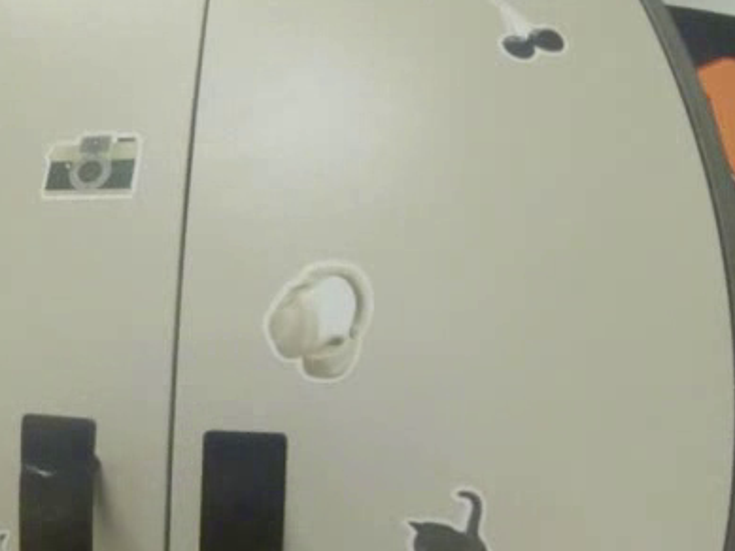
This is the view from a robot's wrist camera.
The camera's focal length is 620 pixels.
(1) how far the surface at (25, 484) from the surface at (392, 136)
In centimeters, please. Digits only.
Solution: 23.5
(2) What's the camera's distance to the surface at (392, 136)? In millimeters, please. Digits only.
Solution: 280
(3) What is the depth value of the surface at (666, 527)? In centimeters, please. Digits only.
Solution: 22.8
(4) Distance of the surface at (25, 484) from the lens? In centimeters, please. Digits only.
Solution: 19.0
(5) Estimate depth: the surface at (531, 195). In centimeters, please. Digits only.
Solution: 27.3
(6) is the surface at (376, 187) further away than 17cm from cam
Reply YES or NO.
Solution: YES
